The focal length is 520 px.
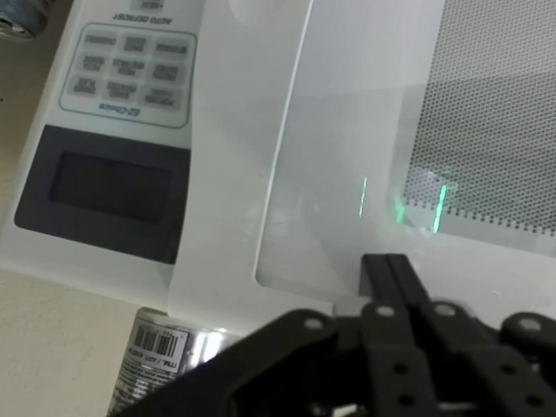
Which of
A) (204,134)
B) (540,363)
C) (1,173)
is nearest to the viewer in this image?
(540,363)

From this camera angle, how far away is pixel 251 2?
20.0 centimetres

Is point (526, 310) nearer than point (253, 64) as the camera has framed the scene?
Yes

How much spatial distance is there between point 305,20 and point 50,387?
46.4cm

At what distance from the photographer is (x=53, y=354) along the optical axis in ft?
1.67

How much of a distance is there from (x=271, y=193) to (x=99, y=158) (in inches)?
3.05

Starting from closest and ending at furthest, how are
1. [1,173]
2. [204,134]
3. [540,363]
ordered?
[540,363] < [204,134] < [1,173]

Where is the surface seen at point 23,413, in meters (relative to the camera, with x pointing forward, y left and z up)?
(0.498, 0.243, -0.197)

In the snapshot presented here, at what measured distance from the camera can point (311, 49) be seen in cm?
19.3

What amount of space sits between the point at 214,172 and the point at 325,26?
0.07m

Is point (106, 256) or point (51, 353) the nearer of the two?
point (106, 256)

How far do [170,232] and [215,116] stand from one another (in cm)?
4.7

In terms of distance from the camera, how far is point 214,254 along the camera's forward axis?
0.18 m

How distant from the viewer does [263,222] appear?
0.593ft

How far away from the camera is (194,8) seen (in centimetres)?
21.7

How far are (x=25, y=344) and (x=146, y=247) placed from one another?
375 mm

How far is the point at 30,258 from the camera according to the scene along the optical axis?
21.1cm

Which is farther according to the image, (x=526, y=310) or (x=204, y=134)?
(x=204, y=134)

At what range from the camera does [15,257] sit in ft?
0.70

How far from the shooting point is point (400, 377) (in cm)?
8.9

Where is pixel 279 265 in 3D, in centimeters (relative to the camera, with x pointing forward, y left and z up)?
(17.9, -0.1, -2.0)

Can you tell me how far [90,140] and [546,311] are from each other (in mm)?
182

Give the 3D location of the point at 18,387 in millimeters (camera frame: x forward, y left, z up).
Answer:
(497, 247, -171)
